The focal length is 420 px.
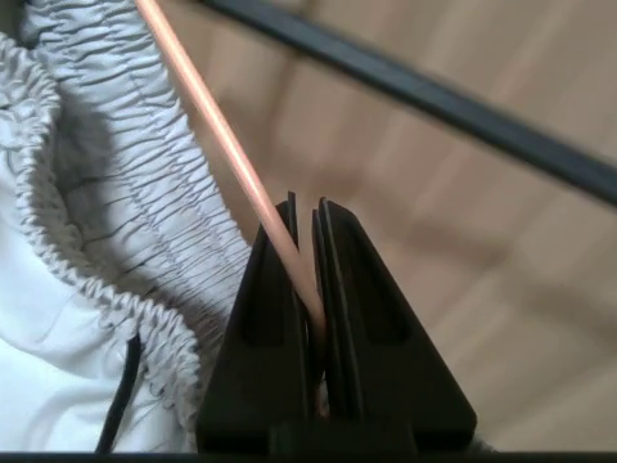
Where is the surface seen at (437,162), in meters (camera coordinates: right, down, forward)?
(0.138, -0.074, 0.459)

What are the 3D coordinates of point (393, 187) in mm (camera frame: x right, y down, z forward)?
(97, -51, 485)

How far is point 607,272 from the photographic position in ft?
1.687

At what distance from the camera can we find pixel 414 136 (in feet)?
1.455

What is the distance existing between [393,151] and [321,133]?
81 mm

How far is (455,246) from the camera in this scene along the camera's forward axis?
52.7cm

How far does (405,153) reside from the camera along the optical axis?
0.457 m

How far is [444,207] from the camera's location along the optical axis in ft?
1.621

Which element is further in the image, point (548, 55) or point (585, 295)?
point (585, 295)

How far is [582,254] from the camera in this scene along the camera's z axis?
19.85 inches

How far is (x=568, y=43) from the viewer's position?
36.3 centimetres

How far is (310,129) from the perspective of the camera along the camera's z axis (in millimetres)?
467

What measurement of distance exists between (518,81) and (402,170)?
13.6 cm

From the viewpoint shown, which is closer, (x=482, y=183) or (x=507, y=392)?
(x=482, y=183)

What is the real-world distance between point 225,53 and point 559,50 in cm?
30.4

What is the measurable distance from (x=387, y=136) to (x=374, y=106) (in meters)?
0.036

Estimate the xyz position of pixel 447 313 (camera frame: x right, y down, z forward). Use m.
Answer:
(0.196, 0.116, 0.604)

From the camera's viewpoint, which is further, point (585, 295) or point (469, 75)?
point (585, 295)

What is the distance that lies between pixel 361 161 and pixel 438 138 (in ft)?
0.273

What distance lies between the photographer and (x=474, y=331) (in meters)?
0.618

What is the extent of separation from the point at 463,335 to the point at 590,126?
33.7cm
